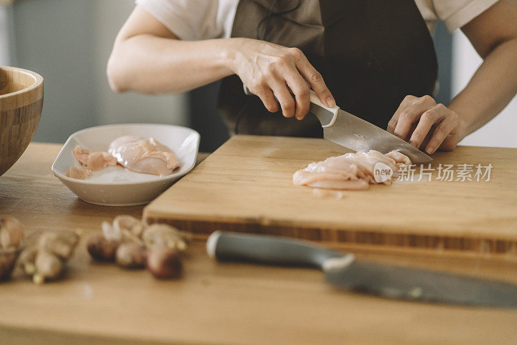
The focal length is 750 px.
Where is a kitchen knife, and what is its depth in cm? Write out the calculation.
Location: (358, 132)
Edge pixels: (244, 85), (429, 160)
Apparent size = sqrt((429 - 244)^2 + (160 - 85)^2) = 200 px
Real size: about 28.0 cm
Depth = focal length * real size / apparent size = 750 * 28.0 / 200 = 105.0 cm
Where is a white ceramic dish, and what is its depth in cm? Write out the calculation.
Location: (118, 175)
Edge pixels: (56, 177), (197, 149)
Apparent size = sqrt((197 - 56)^2 + (177 - 149)^2) = 144 px
Real size: about 19.2 cm
Depth = focal length * real size / apparent size = 750 * 19.2 / 144 = 100.0 cm
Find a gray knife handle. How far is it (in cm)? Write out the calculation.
Location: (267, 250)
Edge pixels: (206, 244), (343, 255)
Apparent size = sqrt((343 - 206)^2 + (255 - 244)^2) = 137 px
Real size: about 14.5 cm
Depth = focal length * real size / apparent size = 750 * 14.5 / 137 = 79.4 cm
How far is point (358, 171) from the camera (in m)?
0.950
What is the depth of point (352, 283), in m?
0.757
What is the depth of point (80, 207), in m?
0.958
